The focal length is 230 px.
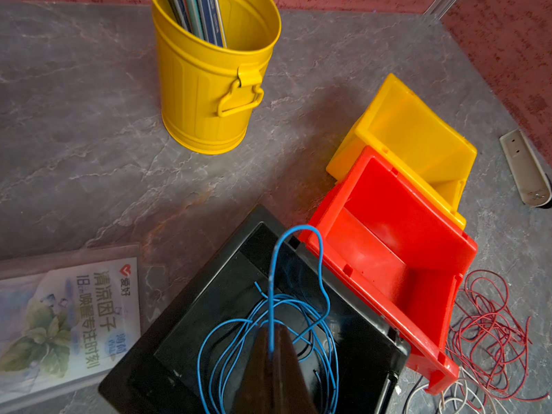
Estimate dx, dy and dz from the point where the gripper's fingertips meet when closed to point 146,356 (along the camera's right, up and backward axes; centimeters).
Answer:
(-6.1, -1.7, -1.5)

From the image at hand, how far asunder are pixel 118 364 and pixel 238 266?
0.376 ft

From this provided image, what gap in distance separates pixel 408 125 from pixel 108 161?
0.346 meters

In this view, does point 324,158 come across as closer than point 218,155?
No

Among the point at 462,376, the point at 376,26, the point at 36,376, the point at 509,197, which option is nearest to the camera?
the point at 36,376

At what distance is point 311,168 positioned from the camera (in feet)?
0.950

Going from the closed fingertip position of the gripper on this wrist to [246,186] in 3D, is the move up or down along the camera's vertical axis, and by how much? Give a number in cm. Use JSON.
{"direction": "up", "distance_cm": 7.0}

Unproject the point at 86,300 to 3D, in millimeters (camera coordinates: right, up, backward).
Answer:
(-136, -63, -165)

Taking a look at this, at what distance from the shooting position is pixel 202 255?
0.209 meters

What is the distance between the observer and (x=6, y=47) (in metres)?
0.211

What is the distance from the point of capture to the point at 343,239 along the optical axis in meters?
0.266

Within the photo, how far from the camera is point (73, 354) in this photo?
0.155 meters

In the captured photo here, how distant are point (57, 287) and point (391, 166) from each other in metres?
0.286

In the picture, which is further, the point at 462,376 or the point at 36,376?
the point at 462,376

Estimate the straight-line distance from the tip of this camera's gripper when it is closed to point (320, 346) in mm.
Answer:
138

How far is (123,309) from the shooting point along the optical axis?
17.2cm

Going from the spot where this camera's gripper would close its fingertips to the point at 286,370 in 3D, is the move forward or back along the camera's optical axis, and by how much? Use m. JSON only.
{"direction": "back", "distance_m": 0.027}

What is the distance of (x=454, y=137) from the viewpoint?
11.27 inches

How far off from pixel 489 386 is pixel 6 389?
434mm

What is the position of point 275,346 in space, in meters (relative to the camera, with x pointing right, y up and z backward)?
(0.000, -0.044, -0.080)

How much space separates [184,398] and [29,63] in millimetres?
305

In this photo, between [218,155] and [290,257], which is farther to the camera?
[218,155]

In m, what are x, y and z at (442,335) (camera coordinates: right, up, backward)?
(0.155, -0.112, -0.219)

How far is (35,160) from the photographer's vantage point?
0.620 ft

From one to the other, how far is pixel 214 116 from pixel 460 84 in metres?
0.600

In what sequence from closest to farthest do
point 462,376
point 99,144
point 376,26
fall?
point 99,144
point 462,376
point 376,26

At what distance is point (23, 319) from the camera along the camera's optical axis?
0.498 ft
